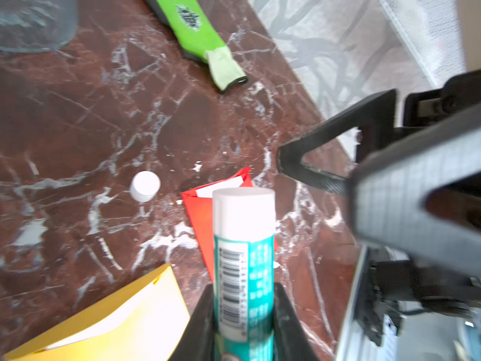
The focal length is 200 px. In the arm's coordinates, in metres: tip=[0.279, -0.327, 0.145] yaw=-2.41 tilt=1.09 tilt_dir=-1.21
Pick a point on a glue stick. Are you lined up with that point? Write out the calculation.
Glue stick: at (243, 250)
Going straight down, the gripper lands at: (244, 294)
Error right in the picture: about -0.023 m
Error up in the picture: about 0.011 m
Picture right, in the arm's axes = (cos(yaw), sin(yaw)) = (cos(-2.41), sin(-2.41)) = (-0.744, -0.668)
Picture up, in the arm's axes = (-sin(yaw), cos(yaw)) = (0.668, -0.744)
Move = error right * picture right + error up * picture up = -0.023 * (-0.744, -0.668) + 0.011 * (0.668, -0.744) = (0.024, 0.007) m
Target = tip + move = (0.279, -0.327) + (0.024, 0.007) = (0.303, -0.320) m
Length of the move = sqrt(0.024^2 + 0.007^2) = 0.025 m
Lined up (within 0.02 m)? 0.025 >= 0.02, so no
